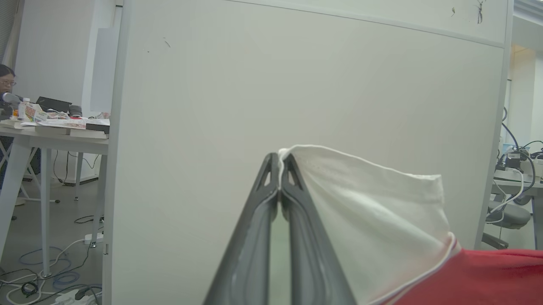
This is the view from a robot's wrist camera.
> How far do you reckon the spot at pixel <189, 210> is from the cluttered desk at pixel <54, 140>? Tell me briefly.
Straight line: 452 mm.
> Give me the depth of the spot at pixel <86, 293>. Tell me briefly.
Approximately 877 mm.
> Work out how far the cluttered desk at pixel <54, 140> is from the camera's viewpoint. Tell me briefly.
Maybe 582 mm.
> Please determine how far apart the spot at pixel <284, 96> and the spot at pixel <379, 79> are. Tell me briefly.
That's roughly 283 mm.
